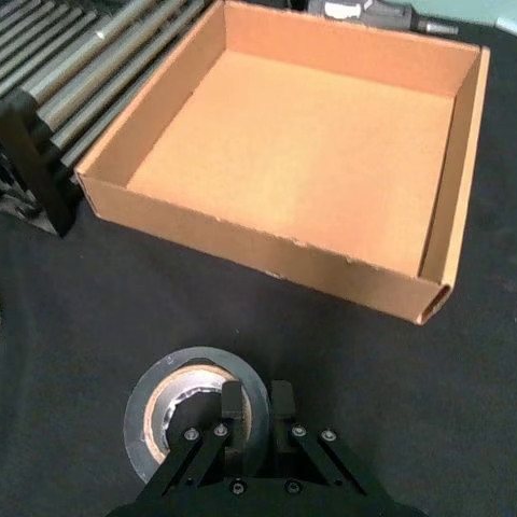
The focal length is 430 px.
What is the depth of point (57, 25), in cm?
36.6
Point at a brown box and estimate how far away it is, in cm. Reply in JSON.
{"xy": [295, 145], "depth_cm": 29.3}
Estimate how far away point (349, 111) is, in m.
0.312
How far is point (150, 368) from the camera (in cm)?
21.1
